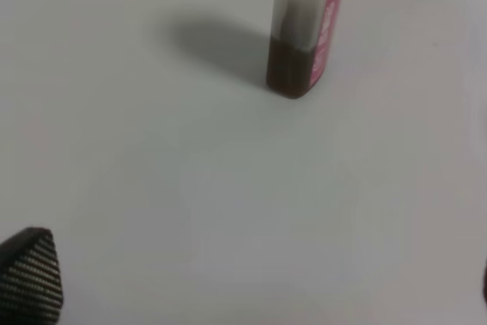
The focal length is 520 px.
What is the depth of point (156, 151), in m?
0.37
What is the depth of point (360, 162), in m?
0.38
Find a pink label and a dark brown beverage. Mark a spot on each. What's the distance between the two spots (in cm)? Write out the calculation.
Pink label: pixel (325, 27), depth: about 35.2 cm
Dark brown beverage: pixel (290, 64), depth: about 38.0 cm
Gap across the image: about 2.9 cm
Depth gap = 38.0 - 35.2 = 2.8 cm
Distance = sqrt(gap across the image^2 + depth gap^2) = sqrt(2.9^2 + 2.8^2) = 4.0 cm
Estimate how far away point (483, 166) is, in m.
0.38
